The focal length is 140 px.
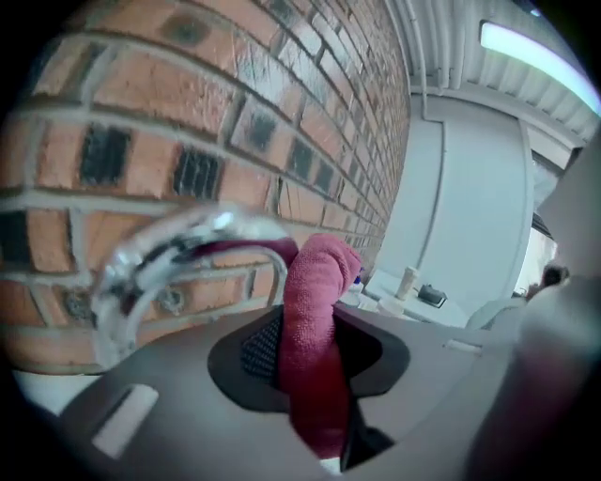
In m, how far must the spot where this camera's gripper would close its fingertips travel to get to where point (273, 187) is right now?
0.14

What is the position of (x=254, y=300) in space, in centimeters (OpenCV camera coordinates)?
(-7.4, 9.8, 20.8)

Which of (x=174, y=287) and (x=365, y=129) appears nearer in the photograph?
(x=174, y=287)

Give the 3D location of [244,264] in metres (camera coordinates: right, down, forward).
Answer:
(-0.073, 0.034, 0.172)

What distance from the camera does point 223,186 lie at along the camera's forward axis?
0.12 meters

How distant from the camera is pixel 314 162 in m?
0.20

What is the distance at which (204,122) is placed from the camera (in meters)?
0.08

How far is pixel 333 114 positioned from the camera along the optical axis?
0.632ft

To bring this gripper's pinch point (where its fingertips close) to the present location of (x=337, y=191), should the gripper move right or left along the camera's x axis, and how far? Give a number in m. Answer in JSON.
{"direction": "right", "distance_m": 0.067}

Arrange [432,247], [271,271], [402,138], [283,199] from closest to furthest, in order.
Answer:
[283,199] → [271,271] → [402,138] → [432,247]

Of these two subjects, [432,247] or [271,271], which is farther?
[432,247]

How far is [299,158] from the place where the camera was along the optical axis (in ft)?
0.58

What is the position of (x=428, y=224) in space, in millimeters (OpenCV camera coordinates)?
(1082, -112, 974)

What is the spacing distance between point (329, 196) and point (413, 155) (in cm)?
141.6

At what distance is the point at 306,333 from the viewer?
0.236 feet

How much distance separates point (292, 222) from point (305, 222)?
3.3cm

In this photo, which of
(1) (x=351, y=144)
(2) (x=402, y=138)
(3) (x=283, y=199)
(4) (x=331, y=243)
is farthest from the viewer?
(2) (x=402, y=138)

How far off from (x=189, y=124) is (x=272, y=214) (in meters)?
0.13

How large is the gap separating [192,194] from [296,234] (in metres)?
0.16

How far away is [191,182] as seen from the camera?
0.321 feet

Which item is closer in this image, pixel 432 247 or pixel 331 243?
pixel 331 243

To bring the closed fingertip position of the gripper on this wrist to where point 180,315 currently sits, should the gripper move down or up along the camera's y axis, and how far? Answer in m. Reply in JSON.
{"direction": "down", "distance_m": 0.034}

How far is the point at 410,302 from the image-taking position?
2.189ft

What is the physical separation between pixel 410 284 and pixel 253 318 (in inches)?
33.92

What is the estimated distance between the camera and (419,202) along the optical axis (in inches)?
39.96

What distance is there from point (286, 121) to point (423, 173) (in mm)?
1460

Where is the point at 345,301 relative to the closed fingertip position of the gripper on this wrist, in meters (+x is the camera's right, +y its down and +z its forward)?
(0.107, 0.115, 0.241)
